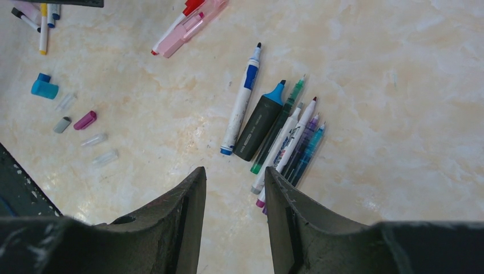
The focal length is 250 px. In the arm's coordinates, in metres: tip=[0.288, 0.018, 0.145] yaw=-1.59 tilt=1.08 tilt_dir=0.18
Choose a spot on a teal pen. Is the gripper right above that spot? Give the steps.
Teal pen: at (317, 138)
Where the gripper would land: (278, 177)
Offset right in the picture ≈ 0.043 m
Offset up in the picture ≈ 0.040 m
Picture right, in the arm's axes = (cos(yaw), sin(yaw)) = (cos(-1.59), sin(-1.59)) = (-0.019, -1.000)
Picture up, in the arm's axes = (-sin(yaw), cos(yaw)) = (1.000, -0.019)
Move = offset right × picture right + offset up × picture up = 0.043 × (-0.019, -1.000) + 0.040 × (1.000, -0.019) = (0.039, -0.044) m
Target = tip + move = (0.288, 0.018) + (0.039, -0.044) = (0.327, -0.026) m
Distance to move = √(0.039² + (-0.044)²) = 0.059 m
Lined up (within 0.02 m)? 0.059 ≥ 0.02, so no
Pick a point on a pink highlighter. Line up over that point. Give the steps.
Pink highlighter: at (170, 48)
Where the gripper would land: (278, 177)
Offset right in the picture ≈ -0.142 m
Offset up in the picture ≈ 0.174 m
Picture right, in the arm's axes = (cos(yaw), sin(yaw)) = (cos(-1.59), sin(-1.59)) = (-0.019, -1.000)
Picture up, in the arm's axes = (-sin(yaw), cos(yaw)) = (1.000, -0.019)
Move = offset right × picture right + offset up × picture up = -0.142 × (-0.019, -1.000) + 0.174 × (1.000, -0.019) = (0.177, 0.139) m
Target = tip + move = (0.288, 0.018) + (0.177, 0.139) = (0.465, 0.157) m
Distance to move = √(0.177² + 0.139²) = 0.225 m
Lined up already (within 0.02 m)? 0.225 ≥ 0.02, so no
